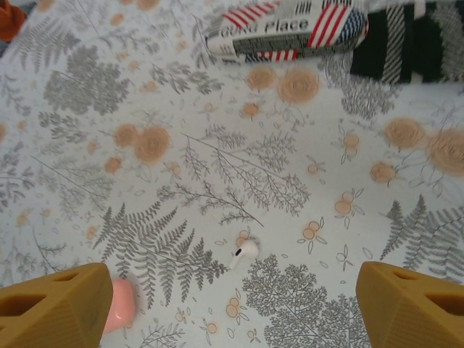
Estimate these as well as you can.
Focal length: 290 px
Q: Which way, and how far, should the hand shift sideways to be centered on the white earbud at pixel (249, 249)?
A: 1.4 cm right
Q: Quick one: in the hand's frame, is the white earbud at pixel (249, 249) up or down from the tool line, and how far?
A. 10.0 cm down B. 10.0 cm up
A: A
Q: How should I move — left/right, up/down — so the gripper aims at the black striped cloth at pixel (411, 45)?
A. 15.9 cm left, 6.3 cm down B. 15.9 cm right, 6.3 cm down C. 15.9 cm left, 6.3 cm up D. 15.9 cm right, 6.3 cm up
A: D
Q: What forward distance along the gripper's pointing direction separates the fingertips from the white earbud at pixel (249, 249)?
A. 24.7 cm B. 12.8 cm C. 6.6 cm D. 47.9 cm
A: B
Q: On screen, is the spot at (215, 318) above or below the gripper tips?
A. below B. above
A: A
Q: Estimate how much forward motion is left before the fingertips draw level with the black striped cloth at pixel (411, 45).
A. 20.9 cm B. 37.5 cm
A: A
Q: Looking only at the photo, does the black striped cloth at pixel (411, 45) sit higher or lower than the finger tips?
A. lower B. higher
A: B
